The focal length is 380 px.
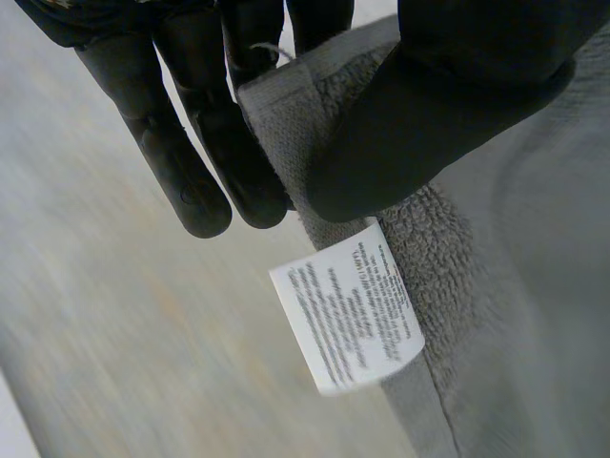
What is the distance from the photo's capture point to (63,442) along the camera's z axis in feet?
1.589

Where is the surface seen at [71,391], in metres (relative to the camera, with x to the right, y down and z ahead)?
(-0.317, 0.216, 0.502)

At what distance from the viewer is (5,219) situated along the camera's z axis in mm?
597

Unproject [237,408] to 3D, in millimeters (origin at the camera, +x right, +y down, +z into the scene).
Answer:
(-88, 227, 478)

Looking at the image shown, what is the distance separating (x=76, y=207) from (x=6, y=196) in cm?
13.3

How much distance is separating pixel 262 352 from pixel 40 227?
1.343 feet

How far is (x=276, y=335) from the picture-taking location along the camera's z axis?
1.653ft

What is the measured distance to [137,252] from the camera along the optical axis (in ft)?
1.830

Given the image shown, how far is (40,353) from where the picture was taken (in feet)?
1.714

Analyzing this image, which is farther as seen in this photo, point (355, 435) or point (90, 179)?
point (90, 179)

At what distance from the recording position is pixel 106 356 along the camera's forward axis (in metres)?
0.513

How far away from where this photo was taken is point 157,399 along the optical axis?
491mm

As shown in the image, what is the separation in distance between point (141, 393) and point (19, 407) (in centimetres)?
17.2

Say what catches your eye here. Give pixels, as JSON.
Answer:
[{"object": "white printed label", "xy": [349, 305]}, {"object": "grey towel", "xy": [514, 315]}]

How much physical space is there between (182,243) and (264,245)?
0.406 ft

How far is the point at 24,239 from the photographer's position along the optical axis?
582 millimetres
